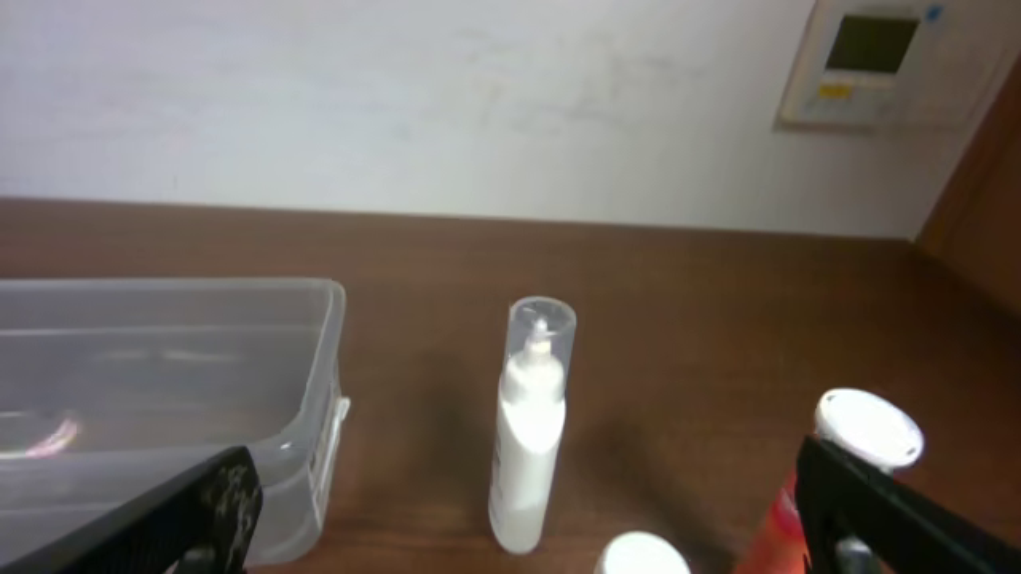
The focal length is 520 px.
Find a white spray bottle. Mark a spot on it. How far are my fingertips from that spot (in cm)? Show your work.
Where the fingertips would meet: pixel (504, 475), depth ≈ 9.5 cm
White spray bottle: pixel (530, 429), depth ≈ 22.9 cm
Ahead = object depth - fingertip depth = 22.9 - 9.5 = 13.4 cm
Right of the fingertips ≈ 1.1 cm
Down from the fingertips ≈ 2.9 cm
Distance = sqrt(ahead^2 + right^2 + down^2) = sqrt(13.4^2 + 1.1^2 + 2.9^2) = 13.8 cm
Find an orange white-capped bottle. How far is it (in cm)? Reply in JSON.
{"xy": [870, 428], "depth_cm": 18.7}
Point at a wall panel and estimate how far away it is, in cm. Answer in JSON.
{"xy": [870, 59], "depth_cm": 51.7}
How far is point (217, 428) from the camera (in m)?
0.338
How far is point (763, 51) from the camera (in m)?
0.521
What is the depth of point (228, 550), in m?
0.082
